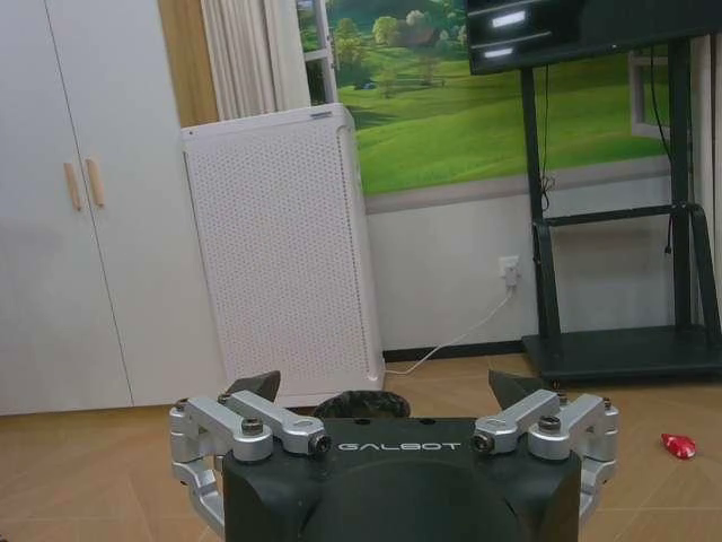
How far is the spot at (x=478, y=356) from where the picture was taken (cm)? 201.6 cm.
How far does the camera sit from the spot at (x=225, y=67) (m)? 1.776 m.
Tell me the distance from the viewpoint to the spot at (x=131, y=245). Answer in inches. 63.3 in.
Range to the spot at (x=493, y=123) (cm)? 184.0 cm.
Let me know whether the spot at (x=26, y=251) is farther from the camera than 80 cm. Yes.
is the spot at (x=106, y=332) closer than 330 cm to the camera Yes.
